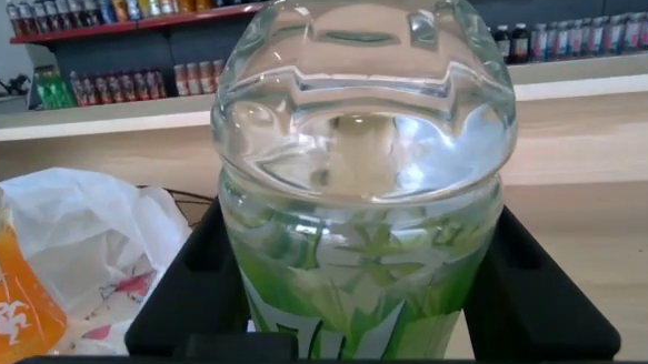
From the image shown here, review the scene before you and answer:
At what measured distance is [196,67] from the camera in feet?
6.856

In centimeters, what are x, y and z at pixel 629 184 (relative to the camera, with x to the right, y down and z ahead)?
(43.9, 0.4, 52.0)

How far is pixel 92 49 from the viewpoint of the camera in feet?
6.895

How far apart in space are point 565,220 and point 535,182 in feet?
0.215

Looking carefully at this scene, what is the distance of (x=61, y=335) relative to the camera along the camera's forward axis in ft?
1.222

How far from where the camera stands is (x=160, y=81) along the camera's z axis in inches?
81.04

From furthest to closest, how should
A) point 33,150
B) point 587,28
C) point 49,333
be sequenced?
point 587,28
point 33,150
point 49,333

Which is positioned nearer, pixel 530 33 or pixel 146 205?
pixel 146 205

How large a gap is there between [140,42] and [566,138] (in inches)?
87.24

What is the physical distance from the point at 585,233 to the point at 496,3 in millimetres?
1811

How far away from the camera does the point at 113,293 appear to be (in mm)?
456

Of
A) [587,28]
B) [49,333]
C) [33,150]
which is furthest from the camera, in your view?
[587,28]

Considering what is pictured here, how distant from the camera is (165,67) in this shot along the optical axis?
2137mm

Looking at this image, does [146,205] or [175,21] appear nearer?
[146,205]

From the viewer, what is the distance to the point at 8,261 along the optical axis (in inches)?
12.96

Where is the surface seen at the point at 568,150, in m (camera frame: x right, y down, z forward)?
(0.347, -0.045, 0.513)

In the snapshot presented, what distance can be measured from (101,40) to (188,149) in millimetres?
1943

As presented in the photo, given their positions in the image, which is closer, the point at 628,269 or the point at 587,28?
the point at 628,269

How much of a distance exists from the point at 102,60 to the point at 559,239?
7.984ft

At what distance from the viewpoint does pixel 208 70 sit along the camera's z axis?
2.026 meters

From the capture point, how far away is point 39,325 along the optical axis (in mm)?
352

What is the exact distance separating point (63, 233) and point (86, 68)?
2.148 metres

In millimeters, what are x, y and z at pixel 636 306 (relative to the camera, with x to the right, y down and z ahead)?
(299, 120, 350)
